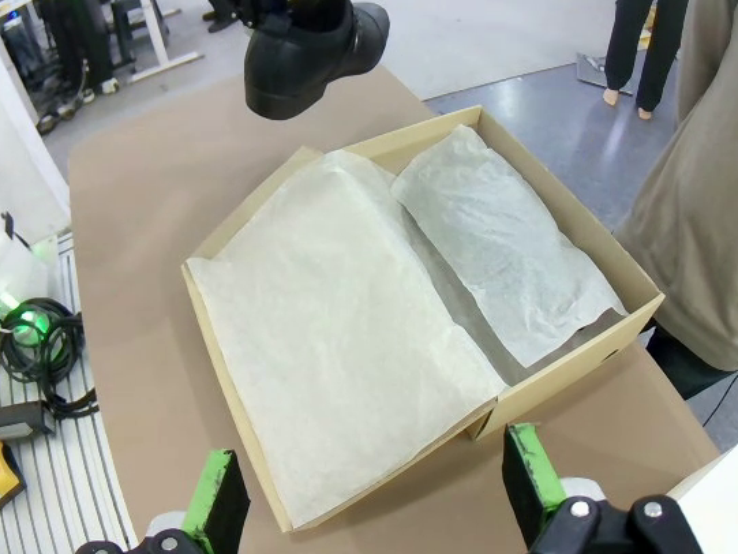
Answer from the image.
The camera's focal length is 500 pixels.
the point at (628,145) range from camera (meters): 1.734
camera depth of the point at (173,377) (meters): 0.539
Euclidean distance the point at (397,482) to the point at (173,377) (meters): 0.283
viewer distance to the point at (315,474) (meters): 0.404
